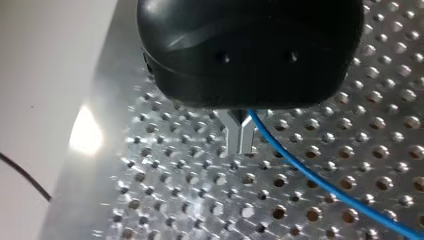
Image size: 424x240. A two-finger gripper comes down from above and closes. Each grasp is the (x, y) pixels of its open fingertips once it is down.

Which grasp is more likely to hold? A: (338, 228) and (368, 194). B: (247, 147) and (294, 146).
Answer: B

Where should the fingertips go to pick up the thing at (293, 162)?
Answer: [[292, 179], [312, 156]]

